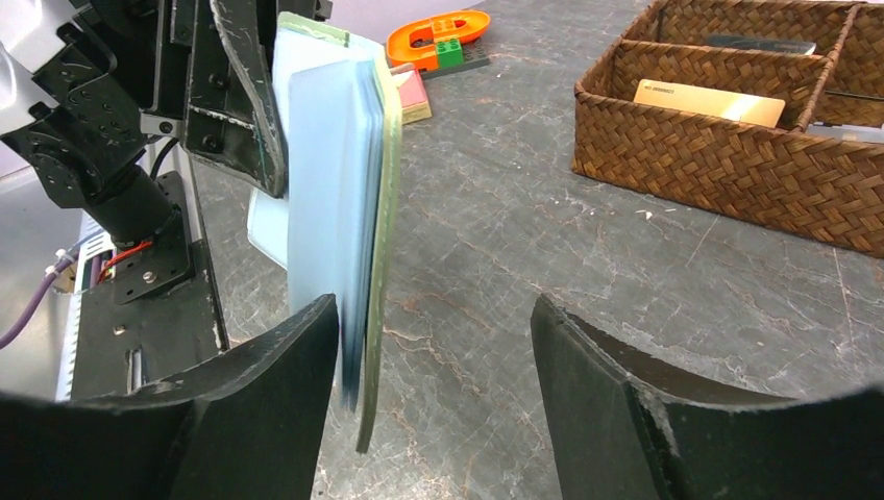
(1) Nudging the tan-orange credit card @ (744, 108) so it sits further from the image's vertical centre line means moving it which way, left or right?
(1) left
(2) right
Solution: (2)
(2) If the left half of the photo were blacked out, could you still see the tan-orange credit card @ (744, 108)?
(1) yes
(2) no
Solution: (1)
